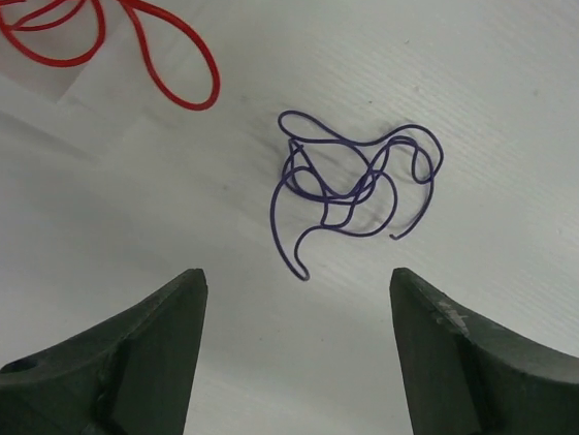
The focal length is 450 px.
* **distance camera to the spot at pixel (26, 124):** 20.4 centimetres.
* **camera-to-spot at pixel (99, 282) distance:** 22.0 centimetres.
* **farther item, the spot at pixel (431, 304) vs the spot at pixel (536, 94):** The spot at pixel (536, 94).
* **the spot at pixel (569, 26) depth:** 22.8 centimetres.
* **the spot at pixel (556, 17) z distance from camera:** 22.6 centimetres.
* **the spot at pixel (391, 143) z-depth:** 22.6 centimetres.
